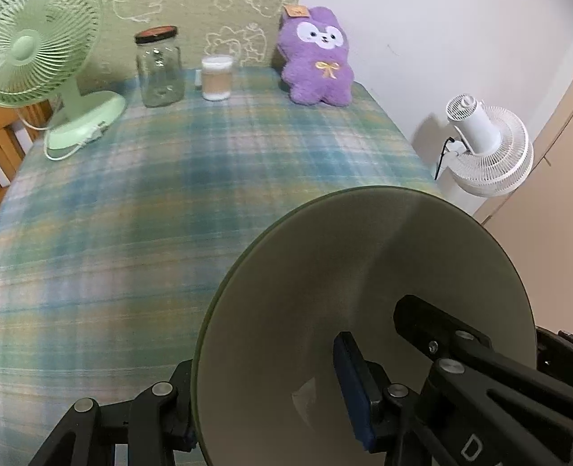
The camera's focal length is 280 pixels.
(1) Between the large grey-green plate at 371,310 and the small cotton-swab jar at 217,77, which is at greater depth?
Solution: the small cotton-swab jar
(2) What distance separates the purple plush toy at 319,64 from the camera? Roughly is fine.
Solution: about 420 mm
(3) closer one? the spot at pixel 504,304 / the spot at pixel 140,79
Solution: the spot at pixel 504,304
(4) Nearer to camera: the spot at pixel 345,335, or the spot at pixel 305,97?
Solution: the spot at pixel 345,335
